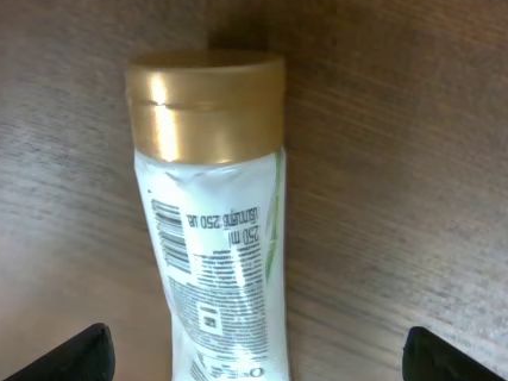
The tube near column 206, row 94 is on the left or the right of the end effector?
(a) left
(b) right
a
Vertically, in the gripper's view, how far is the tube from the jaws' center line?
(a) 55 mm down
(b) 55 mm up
b
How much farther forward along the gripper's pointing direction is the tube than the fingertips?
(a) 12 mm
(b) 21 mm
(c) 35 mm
c
